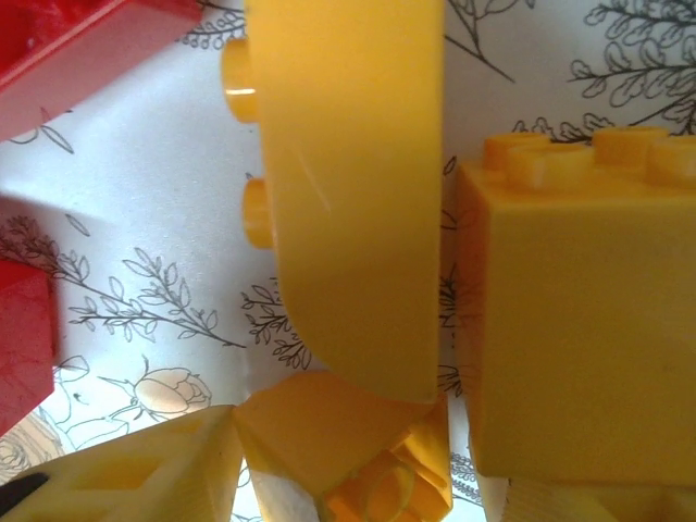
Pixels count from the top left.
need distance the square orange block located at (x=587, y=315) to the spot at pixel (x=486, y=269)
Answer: 0.5 in
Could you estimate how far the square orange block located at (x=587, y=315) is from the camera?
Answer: 1.8 in
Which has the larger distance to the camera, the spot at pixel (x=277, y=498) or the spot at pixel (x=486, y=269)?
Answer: the spot at pixel (x=277, y=498)
